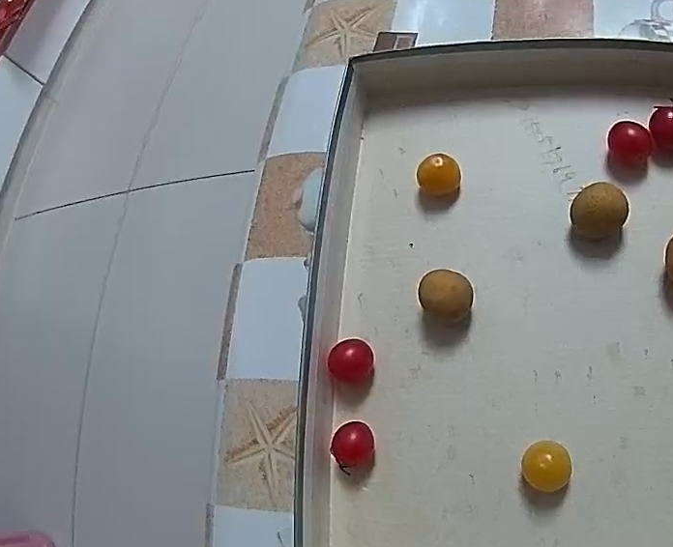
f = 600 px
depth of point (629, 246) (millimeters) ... 257
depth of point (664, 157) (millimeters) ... 268
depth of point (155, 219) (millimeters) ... 1176
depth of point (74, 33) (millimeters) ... 1540
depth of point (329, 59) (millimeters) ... 368
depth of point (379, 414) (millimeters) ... 273
